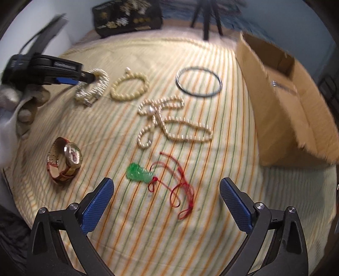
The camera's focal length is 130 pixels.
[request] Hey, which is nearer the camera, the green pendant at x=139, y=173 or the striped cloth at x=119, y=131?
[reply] the green pendant
